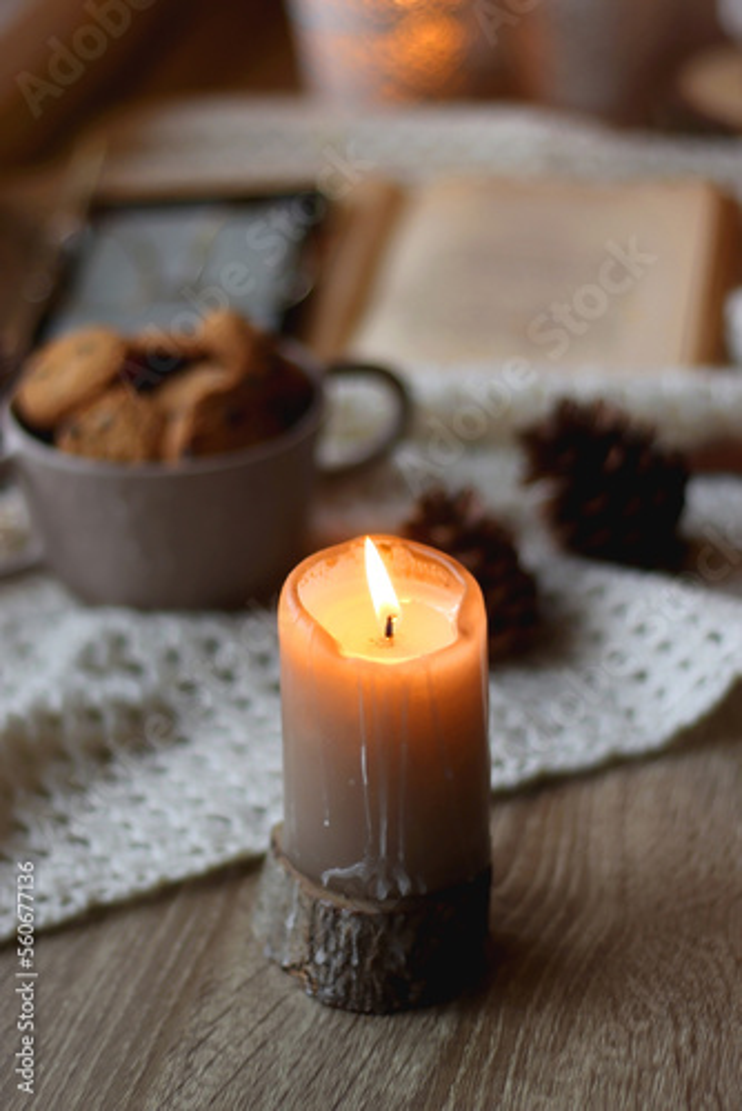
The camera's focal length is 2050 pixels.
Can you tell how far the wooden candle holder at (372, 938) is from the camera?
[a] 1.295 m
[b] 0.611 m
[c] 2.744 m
b

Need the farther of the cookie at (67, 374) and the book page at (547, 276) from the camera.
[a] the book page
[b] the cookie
a

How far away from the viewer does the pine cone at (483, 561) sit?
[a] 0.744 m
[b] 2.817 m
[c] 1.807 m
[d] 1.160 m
a

